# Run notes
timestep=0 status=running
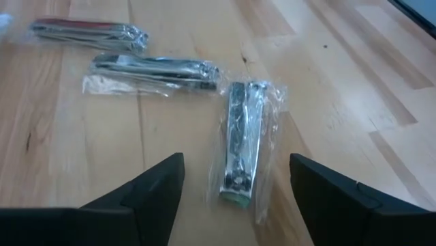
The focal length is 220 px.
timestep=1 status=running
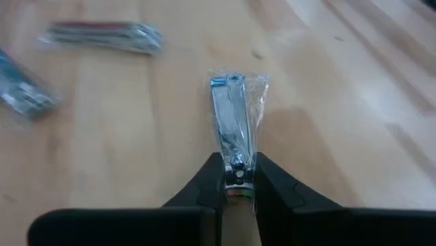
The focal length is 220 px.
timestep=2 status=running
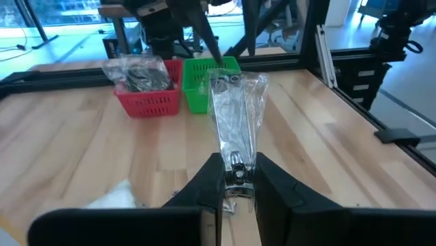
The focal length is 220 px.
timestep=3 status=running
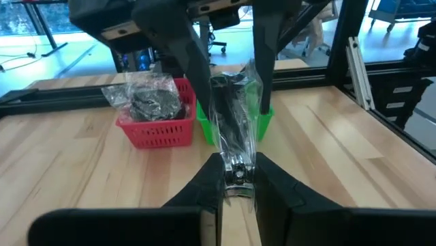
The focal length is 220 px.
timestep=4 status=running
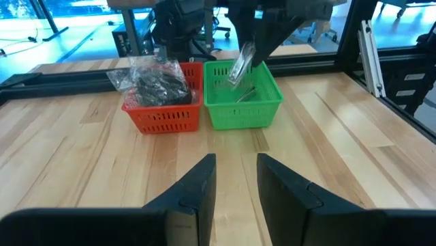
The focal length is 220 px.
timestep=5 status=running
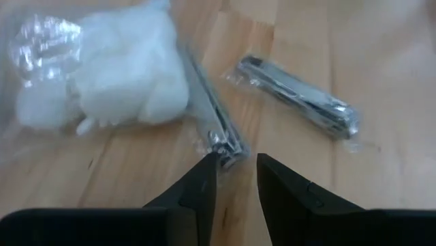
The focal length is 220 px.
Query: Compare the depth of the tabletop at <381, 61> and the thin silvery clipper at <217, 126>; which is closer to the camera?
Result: The thin silvery clipper.
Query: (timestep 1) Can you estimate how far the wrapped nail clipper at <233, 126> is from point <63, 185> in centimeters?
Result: About 8.1 centimeters.
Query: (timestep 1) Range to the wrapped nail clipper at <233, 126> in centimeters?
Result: About 11.0 centimeters.
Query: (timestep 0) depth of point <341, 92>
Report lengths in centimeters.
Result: About 15.4 centimeters.
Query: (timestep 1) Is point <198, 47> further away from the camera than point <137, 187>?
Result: Yes.
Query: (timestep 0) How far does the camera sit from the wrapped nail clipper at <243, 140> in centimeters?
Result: About 11.6 centimeters.
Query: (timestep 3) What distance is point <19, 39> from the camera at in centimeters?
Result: About 378.3 centimeters.
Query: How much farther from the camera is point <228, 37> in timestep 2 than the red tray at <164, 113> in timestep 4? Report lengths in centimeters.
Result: 327.2 centimeters.
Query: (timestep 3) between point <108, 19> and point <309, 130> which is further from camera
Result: Point <309, 130>.
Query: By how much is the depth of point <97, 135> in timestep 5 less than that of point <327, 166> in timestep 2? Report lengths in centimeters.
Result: 19.1 centimeters.
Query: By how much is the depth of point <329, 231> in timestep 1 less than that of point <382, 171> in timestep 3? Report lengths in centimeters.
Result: 25.2 centimeters.
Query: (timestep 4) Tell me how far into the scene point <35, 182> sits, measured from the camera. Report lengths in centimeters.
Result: About 28.3 centimeters.
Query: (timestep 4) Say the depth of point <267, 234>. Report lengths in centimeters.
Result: About 22.1 centimeters.
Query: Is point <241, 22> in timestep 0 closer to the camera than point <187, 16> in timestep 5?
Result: No.
